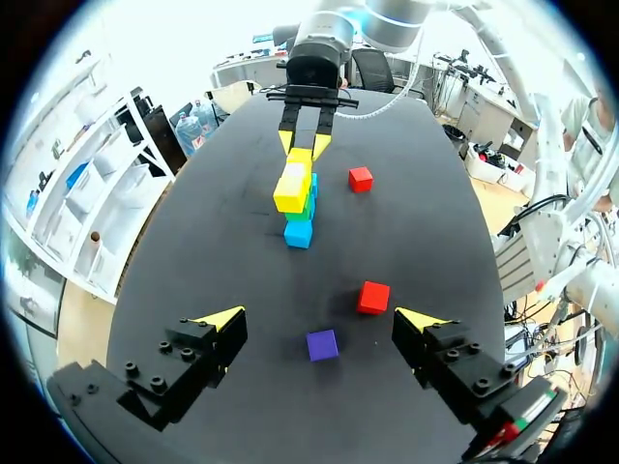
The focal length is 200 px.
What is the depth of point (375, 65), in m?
1.122
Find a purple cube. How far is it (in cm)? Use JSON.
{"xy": [321, 342], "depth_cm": 19.2}
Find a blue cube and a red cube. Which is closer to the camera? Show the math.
Blue cube: pixel (297, 234), depth ≈ 26.3 cm
Red cube: pixel (374, 294), depth ≈ 21.8 cm
Compare the depths: 21.8 < 26.3
Answer: red cube
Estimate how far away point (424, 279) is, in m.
0.252
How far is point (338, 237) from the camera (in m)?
0.293
